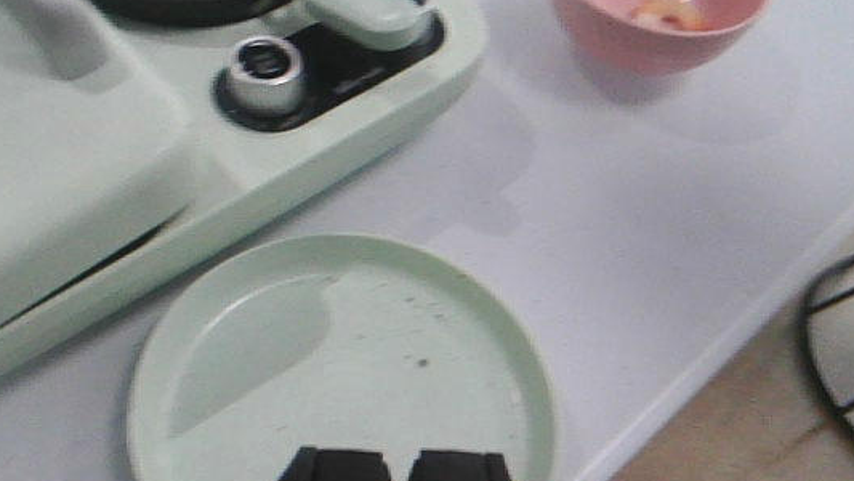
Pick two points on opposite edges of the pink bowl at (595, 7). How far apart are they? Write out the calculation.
Actual span ≈ 9.8 cm
Edge pixels: (566, 27), (747, 27)
Span in the image = 747 - 566 = 181 px
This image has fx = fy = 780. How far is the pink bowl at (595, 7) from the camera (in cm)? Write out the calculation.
Depth = focal length · actual span / span in the image = 780 · 9.8 / 181 = 42.2 cm
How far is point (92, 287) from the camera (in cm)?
31.6
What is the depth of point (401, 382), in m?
0.37
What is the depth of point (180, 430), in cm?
34.4
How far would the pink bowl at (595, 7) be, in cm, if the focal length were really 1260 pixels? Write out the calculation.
Depth = focal length · actual span / span in the image = 1260 · 9.8 / 181 = 68.2 cm
